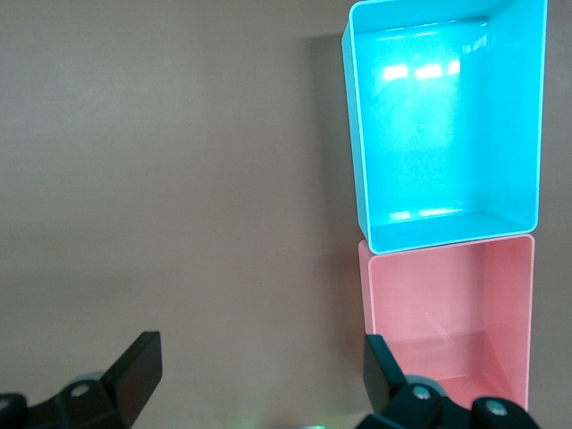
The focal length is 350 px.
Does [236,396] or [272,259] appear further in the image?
[236,396]

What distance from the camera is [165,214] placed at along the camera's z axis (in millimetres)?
550

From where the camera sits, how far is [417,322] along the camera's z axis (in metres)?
0.61

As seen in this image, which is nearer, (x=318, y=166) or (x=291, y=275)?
(x=318, y=166)

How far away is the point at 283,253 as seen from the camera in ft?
1.88

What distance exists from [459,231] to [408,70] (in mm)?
252

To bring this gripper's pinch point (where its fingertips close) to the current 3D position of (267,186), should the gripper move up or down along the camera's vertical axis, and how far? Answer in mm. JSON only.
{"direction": "up", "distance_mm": 106}

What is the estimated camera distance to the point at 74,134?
516 millimetres

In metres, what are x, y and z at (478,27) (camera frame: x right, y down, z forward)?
(0.282, -0.279, 0.507)

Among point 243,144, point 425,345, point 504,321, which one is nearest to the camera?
point 243,144

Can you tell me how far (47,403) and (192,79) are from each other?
1.571 ft

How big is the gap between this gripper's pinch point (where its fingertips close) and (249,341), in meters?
0.48

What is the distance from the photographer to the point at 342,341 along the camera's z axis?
61.5 centimetres

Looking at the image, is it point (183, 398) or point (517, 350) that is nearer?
point (517, 350)

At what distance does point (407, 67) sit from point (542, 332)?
531 millimetres

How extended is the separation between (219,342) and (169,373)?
0.11m

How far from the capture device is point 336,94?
518 mm

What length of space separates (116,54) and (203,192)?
0.762 feet

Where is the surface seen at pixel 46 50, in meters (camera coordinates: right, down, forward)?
(-0.344, -0.236, 0.488)

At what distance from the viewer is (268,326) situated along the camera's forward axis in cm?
60.2

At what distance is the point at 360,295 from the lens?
1.954 feet

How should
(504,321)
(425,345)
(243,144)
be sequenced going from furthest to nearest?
(425,345) → (504,321) → (243,144)

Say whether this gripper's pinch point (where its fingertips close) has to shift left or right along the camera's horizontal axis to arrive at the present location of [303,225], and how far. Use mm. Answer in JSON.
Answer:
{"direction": "right", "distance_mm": 35}

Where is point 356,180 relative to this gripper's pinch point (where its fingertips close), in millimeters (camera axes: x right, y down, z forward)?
(114, -114, 363)

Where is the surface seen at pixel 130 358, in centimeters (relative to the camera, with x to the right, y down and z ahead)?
(-5.7, 5.2, 12.5)

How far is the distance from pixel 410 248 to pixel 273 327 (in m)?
0.28

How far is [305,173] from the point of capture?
0.54 m
